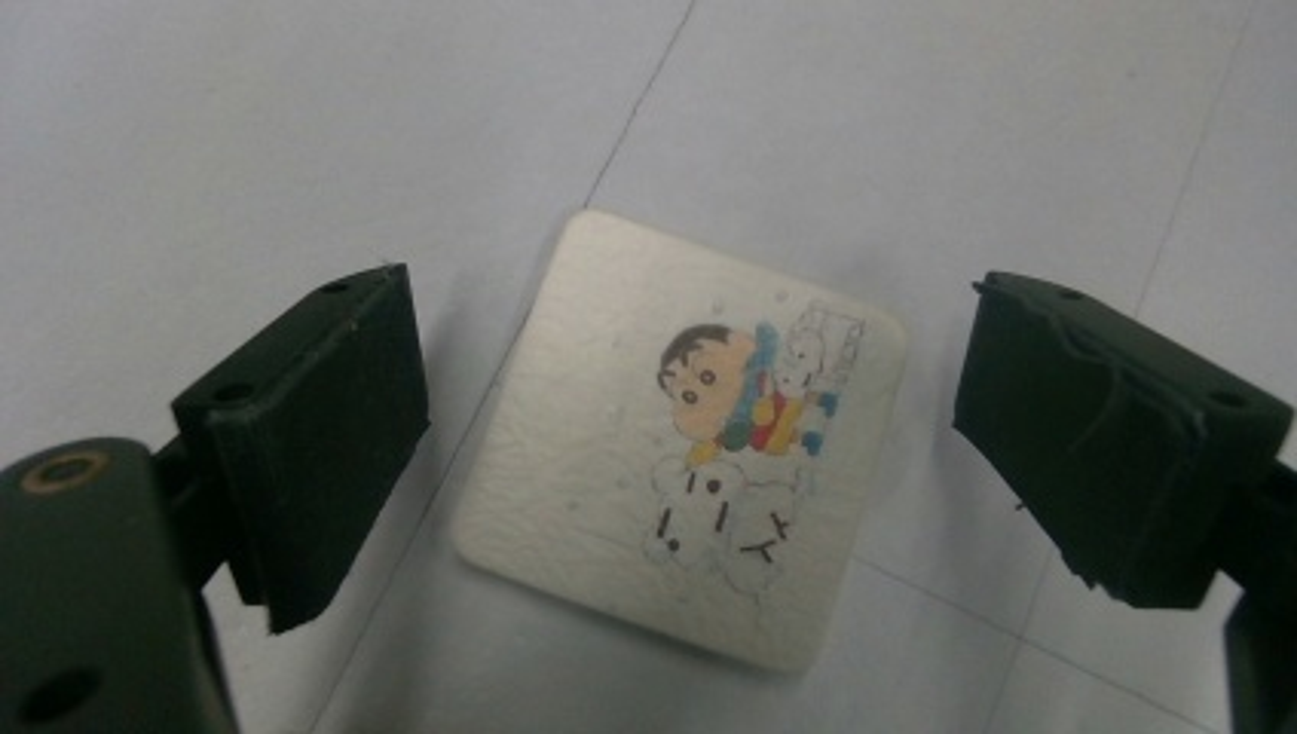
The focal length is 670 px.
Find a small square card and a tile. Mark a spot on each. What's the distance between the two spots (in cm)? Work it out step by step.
Small square card: at (665, 496), depth: about 9.9 cm
Tile: at (894, 145), depth: about 11.5 cm
Difference across the image: about 7.1 cm
Depth difference = 11.5 - 9.9 = 1.6 cm
Straight-line distance = sqrt(difference across the image^2 + depth difference^2) = sqrt(7.1^2 + 1.6^2) = 7.3 cm
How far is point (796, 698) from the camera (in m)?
0.101
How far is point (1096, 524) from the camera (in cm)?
7.3
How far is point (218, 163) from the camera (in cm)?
10.9
